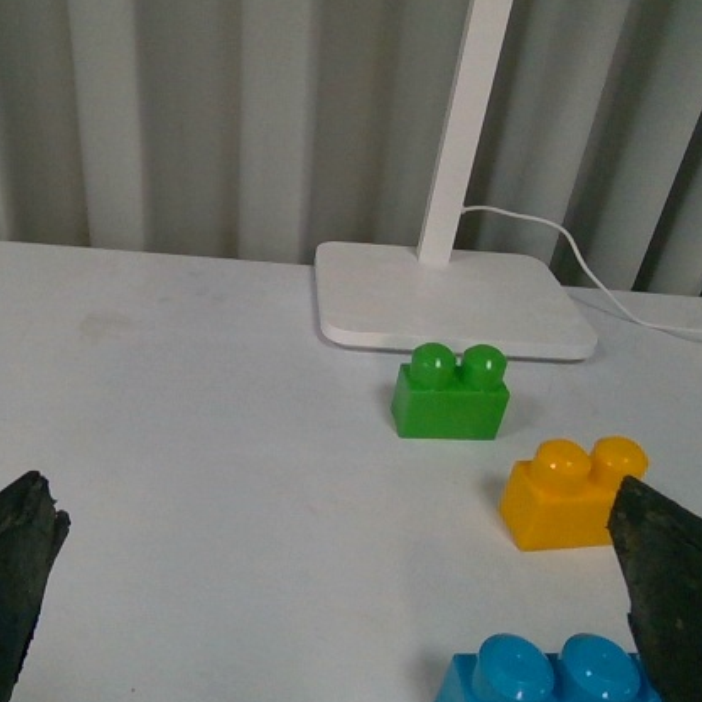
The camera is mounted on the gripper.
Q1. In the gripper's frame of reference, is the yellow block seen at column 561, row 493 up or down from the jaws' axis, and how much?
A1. You'd move 15.5 centimeters down.

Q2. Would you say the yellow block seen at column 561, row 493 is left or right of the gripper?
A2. The yellow block seen at column 561, row 493? right.

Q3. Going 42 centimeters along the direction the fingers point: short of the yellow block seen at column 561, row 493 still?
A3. no

